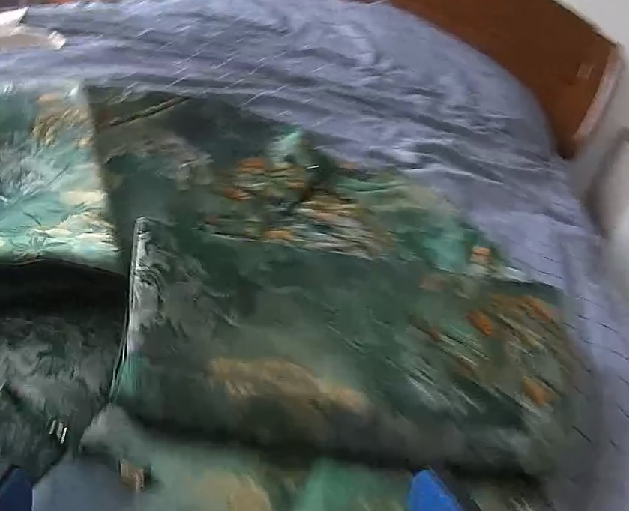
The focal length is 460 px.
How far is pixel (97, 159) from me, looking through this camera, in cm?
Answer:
32.4
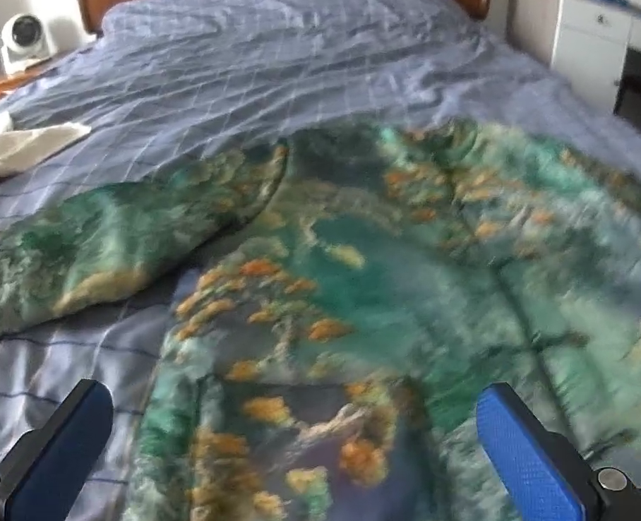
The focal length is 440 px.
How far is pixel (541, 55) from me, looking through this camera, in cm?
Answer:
150.1
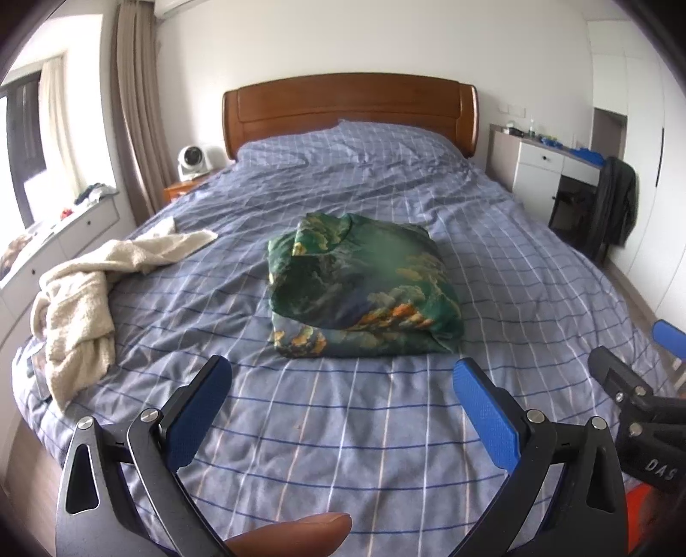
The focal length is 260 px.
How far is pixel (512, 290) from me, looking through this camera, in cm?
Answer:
42.1
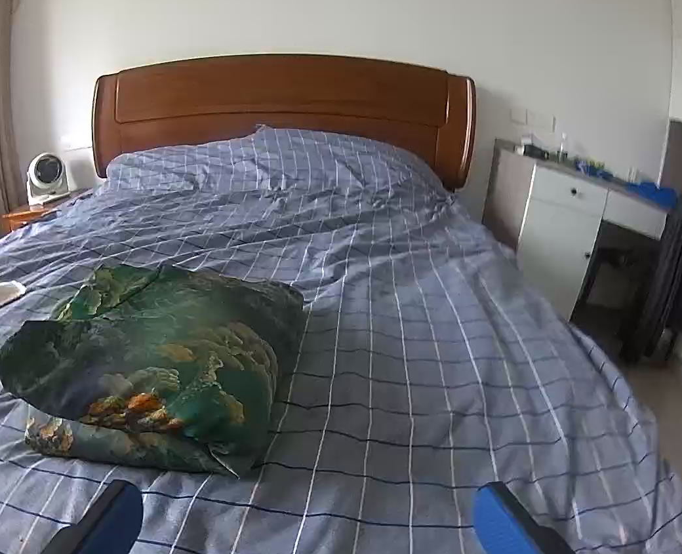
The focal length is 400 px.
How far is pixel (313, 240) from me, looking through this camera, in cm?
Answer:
92.5
